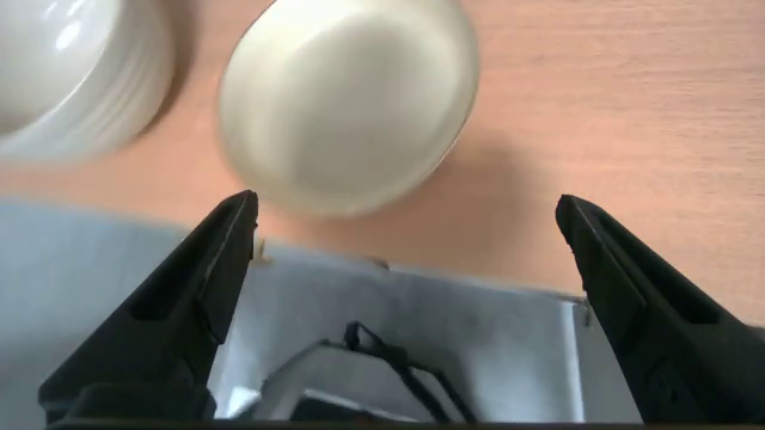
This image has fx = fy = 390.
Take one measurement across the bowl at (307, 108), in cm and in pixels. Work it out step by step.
True size ≈ 14.4 cm
Edges: (219, 108), (470, 108)
Size in pixels = 470 - 219 = 251 px
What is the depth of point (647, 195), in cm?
18.9
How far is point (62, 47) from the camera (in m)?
0.280
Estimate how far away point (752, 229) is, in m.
0.174
